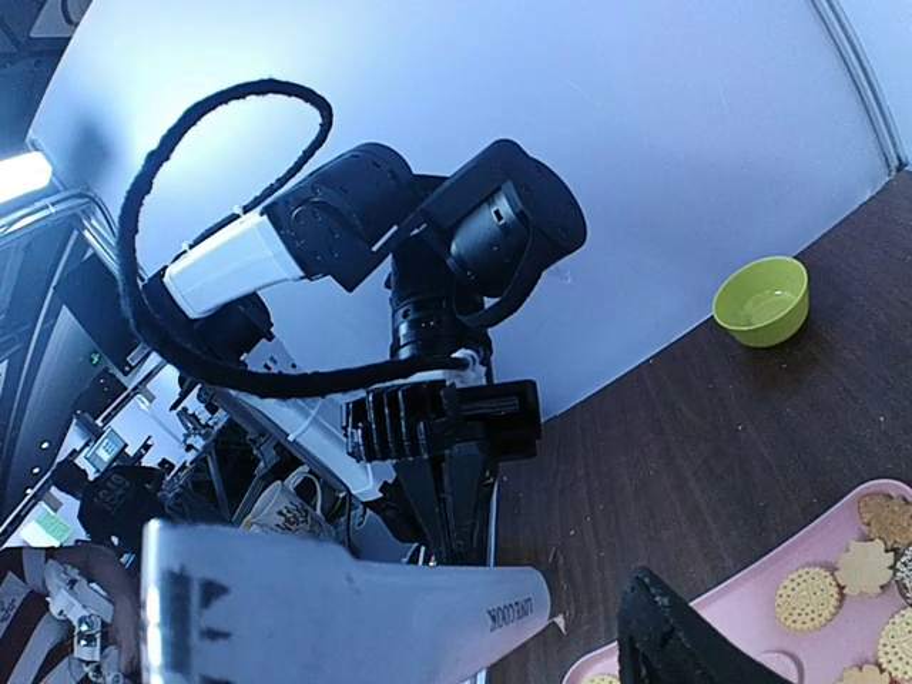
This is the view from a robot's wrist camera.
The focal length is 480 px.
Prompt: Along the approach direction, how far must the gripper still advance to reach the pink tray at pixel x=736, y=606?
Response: 11.4 cm

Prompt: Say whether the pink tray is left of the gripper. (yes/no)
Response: no

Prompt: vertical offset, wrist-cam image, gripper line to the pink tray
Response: down: 20.3 cm

